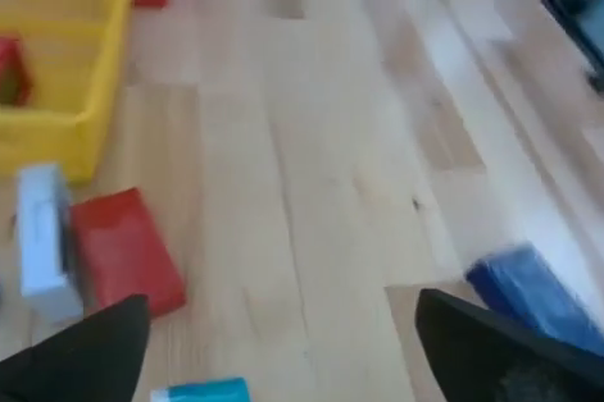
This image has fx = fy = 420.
side shift to align with the red block at column 126, row 251 (millimeters; positive means right): -65
camera range to the red block at column 126, row 251 (millimeters): 184
